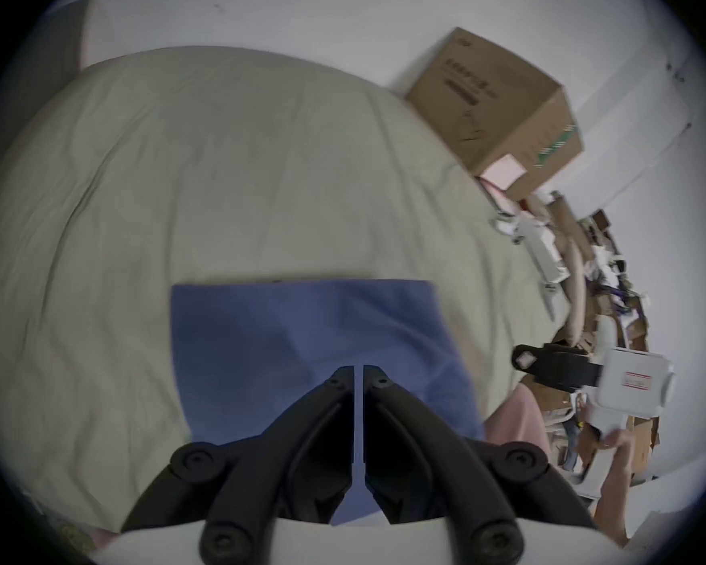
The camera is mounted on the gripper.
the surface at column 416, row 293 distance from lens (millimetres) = 261
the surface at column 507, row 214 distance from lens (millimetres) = 646
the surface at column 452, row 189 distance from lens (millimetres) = 497
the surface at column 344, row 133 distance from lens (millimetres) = 387
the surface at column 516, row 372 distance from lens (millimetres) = 315
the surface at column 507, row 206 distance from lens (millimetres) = 710
